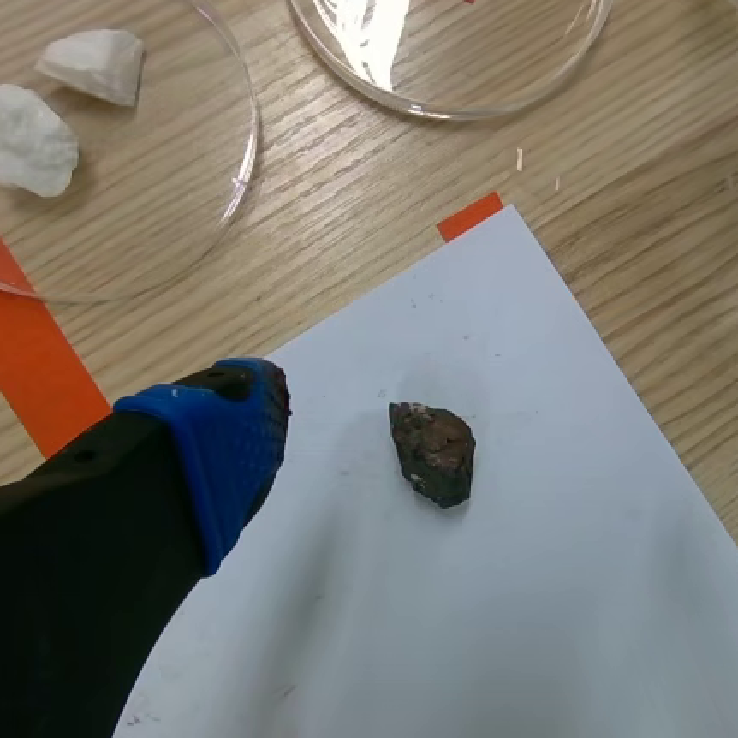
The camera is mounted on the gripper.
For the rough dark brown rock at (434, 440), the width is 0.7 in.
